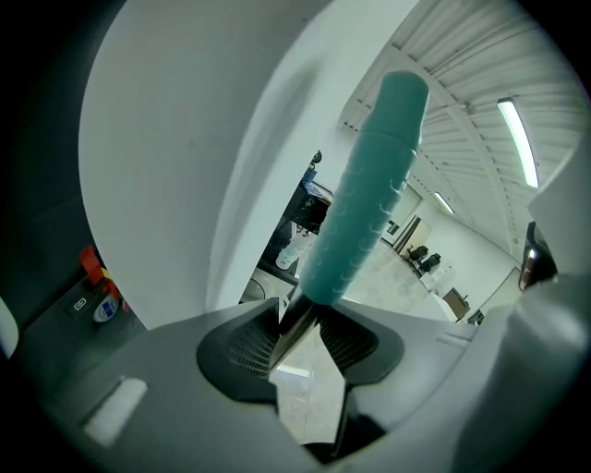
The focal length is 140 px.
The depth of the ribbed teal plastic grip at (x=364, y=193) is 6.5 cm.
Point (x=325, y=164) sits 494.0 cm from the camera.
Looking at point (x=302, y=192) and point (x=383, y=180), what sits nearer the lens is point (x=383, y=180).
